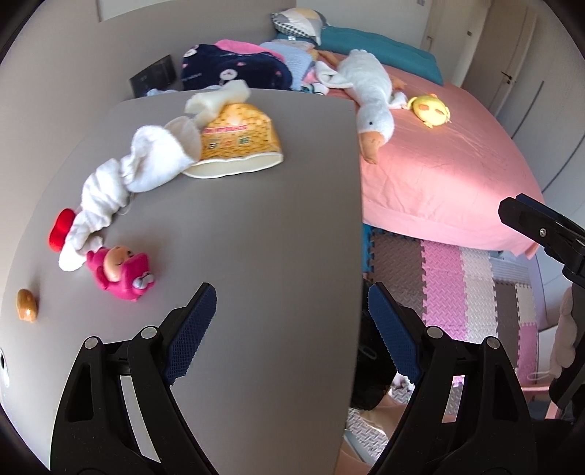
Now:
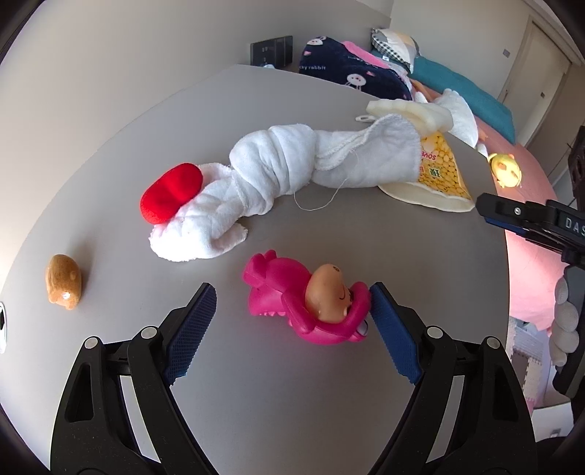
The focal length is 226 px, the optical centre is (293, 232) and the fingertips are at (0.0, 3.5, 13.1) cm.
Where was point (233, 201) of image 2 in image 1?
[83, 224]
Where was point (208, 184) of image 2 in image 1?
[76, 217]
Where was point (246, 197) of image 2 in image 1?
[89, 219]
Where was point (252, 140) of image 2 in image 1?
[87, 182]
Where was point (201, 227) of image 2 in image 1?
[72, 245]
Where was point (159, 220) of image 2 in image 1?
[58, 248]
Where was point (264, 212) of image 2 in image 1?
[108, 224]
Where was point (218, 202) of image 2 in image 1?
[77, 227]
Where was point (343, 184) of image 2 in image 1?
[151, 185]
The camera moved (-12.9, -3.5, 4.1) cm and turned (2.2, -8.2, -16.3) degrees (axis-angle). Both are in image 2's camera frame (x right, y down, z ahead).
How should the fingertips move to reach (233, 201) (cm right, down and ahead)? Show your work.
Match in image 1: (83, 224)
Lens distortion: too large to triangulate
Depth by eye ≈ 12.7 cm
Right of the camera = (x - centre x) * depth / focal length = (233 - 293) * 12.7 / 226 = -3.4 cm
Down from the camera = (y - centre y) * depth / focal length = (201 - 232) * 12.7 / 226 = -1.7 cm
From the fingertips = (right, down, depth) - fingertips = (-3.4, -1.7, 12.7) - (0.0, 3.5, 13.1) = (-3.4, -5.2, -0.4) cm
Would the fingertips close on that exact spot? no
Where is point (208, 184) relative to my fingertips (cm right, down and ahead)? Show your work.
Match in image 1: (76, 217)
Lens distortion: too large to triangulate
Depth by eye ≈ 13.2 cm
Right of the camera ≈ -5.3 cm
Down from the camera ≈ -3.0 cm
From the fingertips = (right, down, depth) - fingertips = (-5.3, -3.0, 13.2) - (0.0, 3.5, 13.1) = (-5.3, -6.5, 0.1) cm
Would the fingertips close on that exact spot? no
